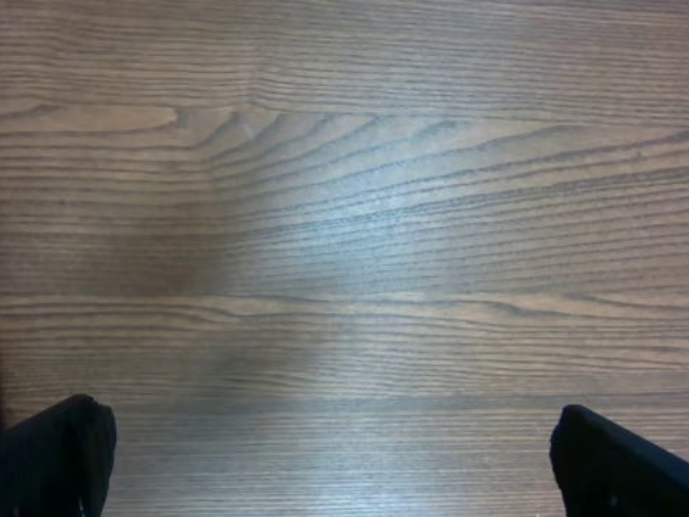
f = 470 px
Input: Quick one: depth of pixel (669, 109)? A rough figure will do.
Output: 13 inches
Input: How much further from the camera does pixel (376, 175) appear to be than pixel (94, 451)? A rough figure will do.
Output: 9 inches
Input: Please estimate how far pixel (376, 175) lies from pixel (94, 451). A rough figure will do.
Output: 10 inches
